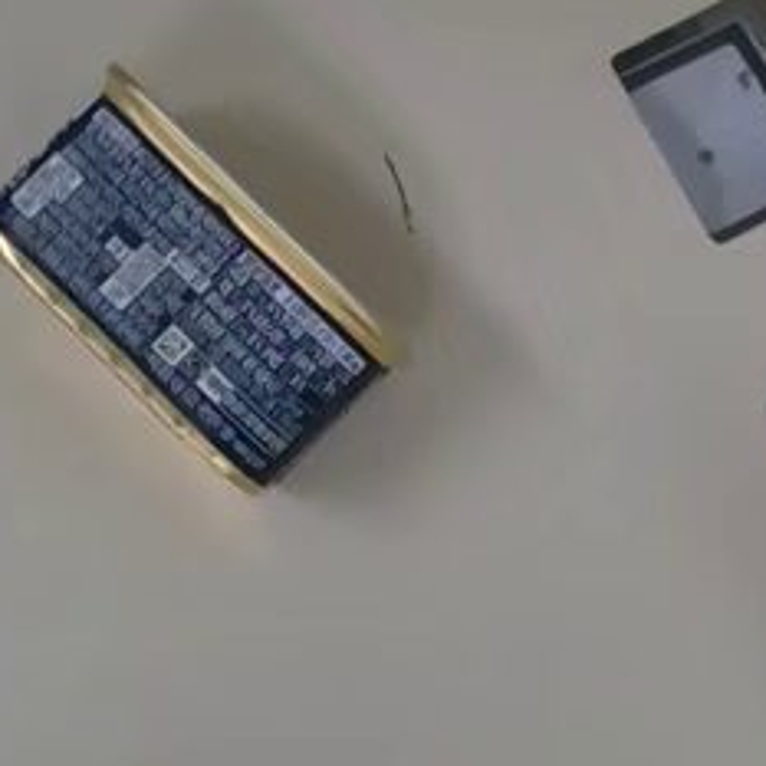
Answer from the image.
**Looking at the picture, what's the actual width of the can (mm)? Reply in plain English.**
It measures about 49 millimeters.

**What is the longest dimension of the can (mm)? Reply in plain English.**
91 millimeters end to end.

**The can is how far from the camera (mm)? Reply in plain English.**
291 millimeters or so.

